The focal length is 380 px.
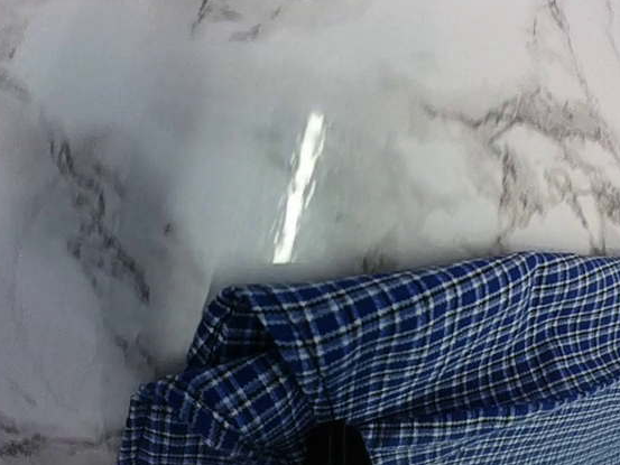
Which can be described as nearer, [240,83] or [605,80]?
[240,83]

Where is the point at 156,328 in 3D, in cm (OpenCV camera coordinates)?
(-3.5, 2.2, 7.9)

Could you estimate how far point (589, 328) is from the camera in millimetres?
114

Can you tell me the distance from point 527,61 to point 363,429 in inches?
4.93

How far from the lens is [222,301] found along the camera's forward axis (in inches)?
3.25

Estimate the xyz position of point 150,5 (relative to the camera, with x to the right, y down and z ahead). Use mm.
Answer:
(-37, -52, 72)

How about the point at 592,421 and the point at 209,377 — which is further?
the point at 592,421

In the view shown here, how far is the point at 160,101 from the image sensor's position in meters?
0.07

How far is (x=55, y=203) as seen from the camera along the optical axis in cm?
7.1

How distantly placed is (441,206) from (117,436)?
104 mm

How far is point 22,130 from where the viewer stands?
67mm

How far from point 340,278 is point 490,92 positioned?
7.0cm

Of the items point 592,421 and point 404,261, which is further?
point 592,421

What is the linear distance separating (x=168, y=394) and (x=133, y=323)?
0.71 inches

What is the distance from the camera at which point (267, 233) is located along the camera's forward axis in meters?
0.09

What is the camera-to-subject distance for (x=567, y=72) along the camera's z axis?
0.352 ft

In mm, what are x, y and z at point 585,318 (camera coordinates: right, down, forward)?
(103, 32, 113)

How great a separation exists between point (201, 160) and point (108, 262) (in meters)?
0.03

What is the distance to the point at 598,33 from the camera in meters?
0.11

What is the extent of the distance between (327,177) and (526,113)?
0.07 m

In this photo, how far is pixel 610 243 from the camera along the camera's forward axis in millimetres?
123
